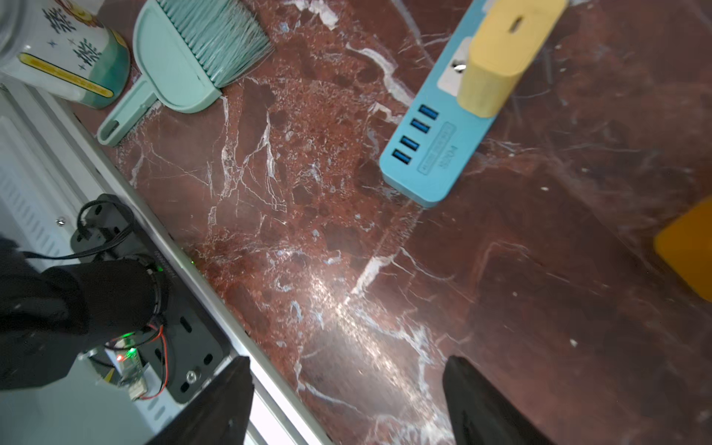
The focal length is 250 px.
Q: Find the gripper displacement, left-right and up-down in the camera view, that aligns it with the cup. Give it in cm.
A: Left by 24.4 centimetres, up by 11.4 centimetres
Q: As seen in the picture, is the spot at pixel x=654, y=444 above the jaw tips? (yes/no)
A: No
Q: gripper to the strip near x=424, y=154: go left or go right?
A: Right
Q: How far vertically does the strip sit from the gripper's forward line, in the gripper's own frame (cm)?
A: Up by 5.3 centimetres
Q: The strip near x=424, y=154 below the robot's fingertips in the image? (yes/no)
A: No
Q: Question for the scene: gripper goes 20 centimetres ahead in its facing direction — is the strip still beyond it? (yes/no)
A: No
